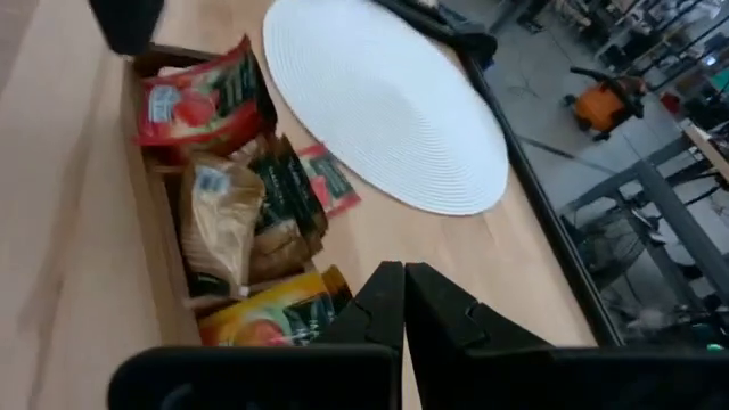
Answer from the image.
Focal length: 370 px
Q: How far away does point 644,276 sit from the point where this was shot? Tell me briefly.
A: Looking through the camera, point 644,276 is about 229.9cm away.
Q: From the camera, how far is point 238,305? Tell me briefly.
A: Point 238,305 is at a depth of 17.7cm.
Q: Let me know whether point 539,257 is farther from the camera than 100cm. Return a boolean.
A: False
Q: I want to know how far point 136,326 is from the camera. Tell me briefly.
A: Looking through the camera, point 136,326 is about 19.6cm away.
